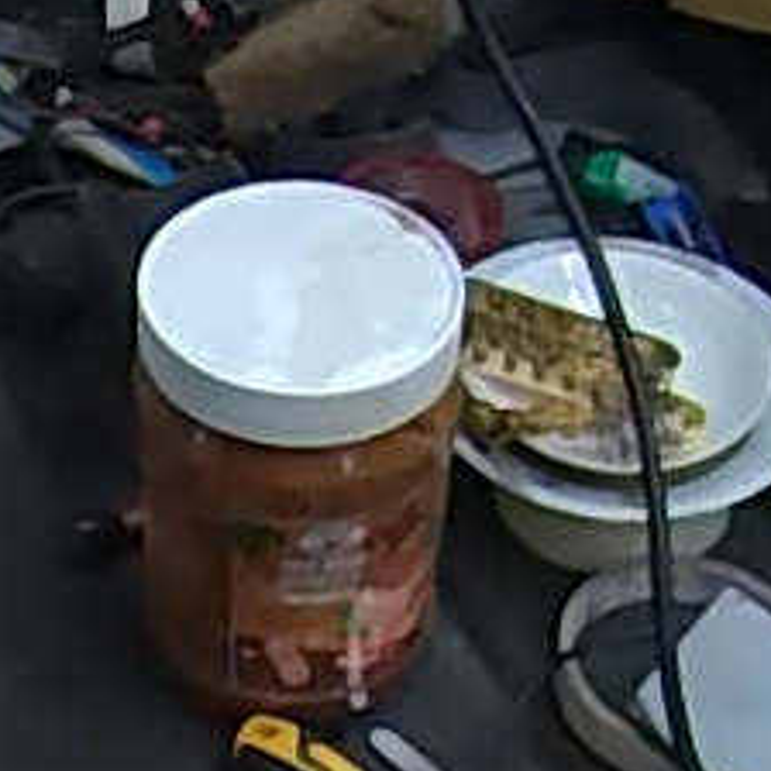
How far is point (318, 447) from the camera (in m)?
0.56
